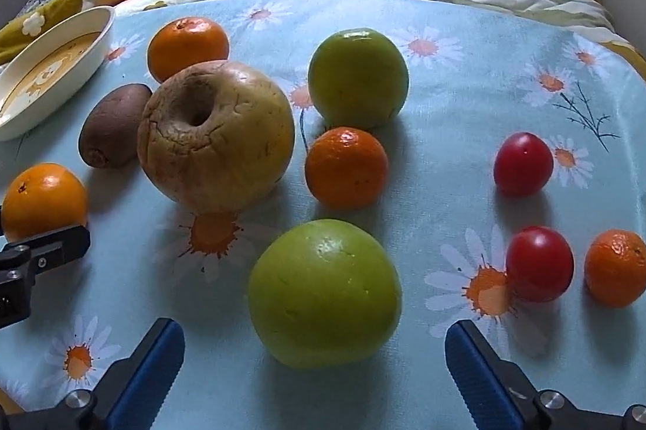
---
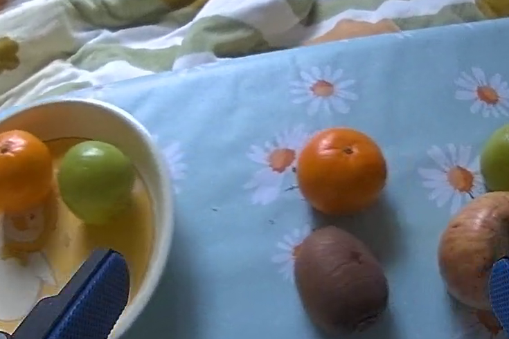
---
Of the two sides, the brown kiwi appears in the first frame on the left.
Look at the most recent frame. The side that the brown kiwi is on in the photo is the right.
